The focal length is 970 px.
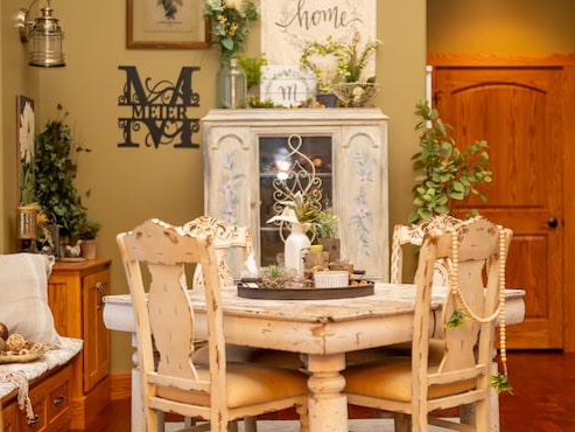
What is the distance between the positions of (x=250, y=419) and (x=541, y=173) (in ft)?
13.3

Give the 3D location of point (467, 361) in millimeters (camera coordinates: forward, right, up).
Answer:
(3198, 593, -480)

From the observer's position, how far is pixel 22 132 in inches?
208

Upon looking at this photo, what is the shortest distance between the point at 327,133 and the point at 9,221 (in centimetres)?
172

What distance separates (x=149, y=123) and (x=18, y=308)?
1.80 metres

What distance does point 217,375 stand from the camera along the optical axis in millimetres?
2965

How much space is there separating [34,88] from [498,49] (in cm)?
350

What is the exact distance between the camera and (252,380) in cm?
311

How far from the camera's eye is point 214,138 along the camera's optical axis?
5.25m

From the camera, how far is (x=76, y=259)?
531 cm

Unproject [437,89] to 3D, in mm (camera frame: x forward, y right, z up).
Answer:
(7310, 1135, 955)

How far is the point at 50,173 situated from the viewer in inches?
218

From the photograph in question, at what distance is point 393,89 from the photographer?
5.74 metres

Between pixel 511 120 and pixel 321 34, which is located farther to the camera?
pixel 511 120

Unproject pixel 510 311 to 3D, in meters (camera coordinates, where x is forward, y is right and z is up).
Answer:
(3.55, 0.82, -0.35)

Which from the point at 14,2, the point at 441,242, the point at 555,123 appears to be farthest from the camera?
the point at 555,123

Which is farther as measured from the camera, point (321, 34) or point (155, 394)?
point (321, 34)

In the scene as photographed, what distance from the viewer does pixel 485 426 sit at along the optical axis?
3.25 meters

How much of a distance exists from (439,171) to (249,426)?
2.11 metres

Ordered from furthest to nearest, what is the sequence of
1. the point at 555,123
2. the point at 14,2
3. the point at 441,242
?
the point at 555,123
the point at 14,2
the point at 441,242

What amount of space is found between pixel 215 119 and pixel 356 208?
2.94 ft

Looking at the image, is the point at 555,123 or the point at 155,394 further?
the point at 555,123

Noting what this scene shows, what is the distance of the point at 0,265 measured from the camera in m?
4.40
